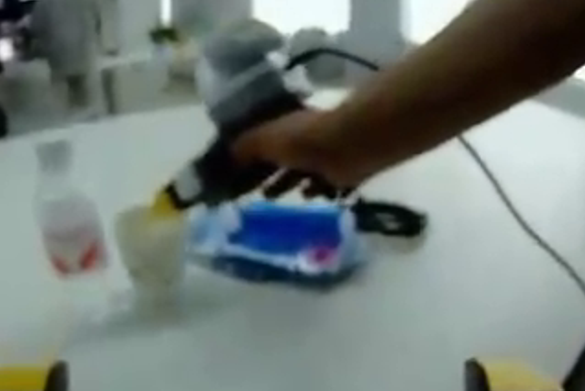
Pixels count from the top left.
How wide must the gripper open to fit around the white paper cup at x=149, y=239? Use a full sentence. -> The true width of the white paper cup at x=149, y=239 is 5.9 cm.
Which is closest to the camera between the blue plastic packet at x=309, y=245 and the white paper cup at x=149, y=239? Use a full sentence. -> In this photo, of the blue plastic packet at x=309, y=245 and the white paper cup at x=149, y=239, the one closer to the camera is the white paper cup.
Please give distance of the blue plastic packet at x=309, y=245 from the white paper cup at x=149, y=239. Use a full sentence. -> From the blue plastic packet at x=309, y=245 to the white paper cup at x=149, y=239 it is 17.5 cm.
